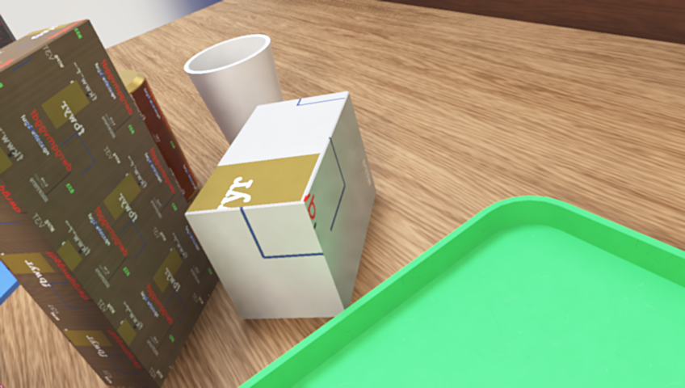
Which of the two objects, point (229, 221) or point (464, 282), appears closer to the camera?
point (229, 221)

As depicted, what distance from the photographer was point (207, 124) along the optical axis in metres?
0.576

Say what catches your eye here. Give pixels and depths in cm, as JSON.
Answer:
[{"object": "box", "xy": [289, 209], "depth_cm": 25.3}]

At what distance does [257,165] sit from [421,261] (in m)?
0.105

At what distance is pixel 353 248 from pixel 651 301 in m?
0.158

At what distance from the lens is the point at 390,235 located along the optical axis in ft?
1.123

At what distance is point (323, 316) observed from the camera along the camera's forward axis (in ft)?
0.977

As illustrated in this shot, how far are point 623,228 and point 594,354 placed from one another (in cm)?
7.0

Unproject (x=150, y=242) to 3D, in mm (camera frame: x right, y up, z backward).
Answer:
(-106, -27, -289)

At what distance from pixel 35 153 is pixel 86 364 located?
15.6 cm

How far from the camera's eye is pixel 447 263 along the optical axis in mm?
298

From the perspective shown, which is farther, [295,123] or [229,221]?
[295,123]

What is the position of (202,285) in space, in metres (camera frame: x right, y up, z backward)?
(-0.089, -0.058, -0.332)

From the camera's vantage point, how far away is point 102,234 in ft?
0.841

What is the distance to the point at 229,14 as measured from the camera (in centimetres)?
98.3

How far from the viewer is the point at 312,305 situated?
0.964 ft

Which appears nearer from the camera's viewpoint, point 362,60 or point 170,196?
point 170,196

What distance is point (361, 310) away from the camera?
0.891 ft
